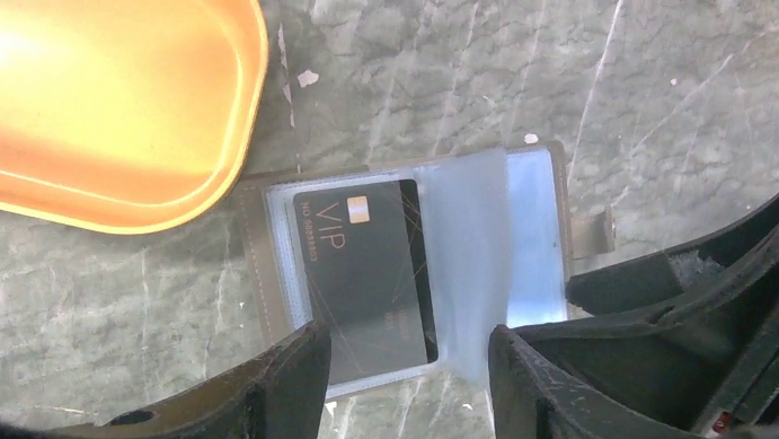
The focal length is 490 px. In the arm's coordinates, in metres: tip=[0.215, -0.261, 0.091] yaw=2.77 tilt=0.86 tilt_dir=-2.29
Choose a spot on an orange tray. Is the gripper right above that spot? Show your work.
Orange tray: at (122, 114)
Going straight down, the gripper lands at: (350, 295)
Gap right in the picture ~ -0.089 m
Gap up in the picture ~ 0.075 m
Picture right, in the arm's axes = (cos(yaw), sin(yaw)) = (cos(2.77), sin(2.77)) = (-0.932, 0.363)
Picture up, in the arm's axes = (-sin(yaw), cos(yaw)) = (-0.363, -0.932)
Move = gap right * picture right + gap up * picture up = -0.089 * (-0.932, 0.363) + 0.075 * (-0.363, -0.932) = (0.056, -0.102) m
Target = tip + move = (0.215, -0.261) + (0.056, -0.102) = (0.271, -0.363) m
Length of the move = sqrt(0.056**2 + (-0.102)**2) = 0.116 m
Lined up (within 0.02 m)? 0.116 >= 0.02, so no
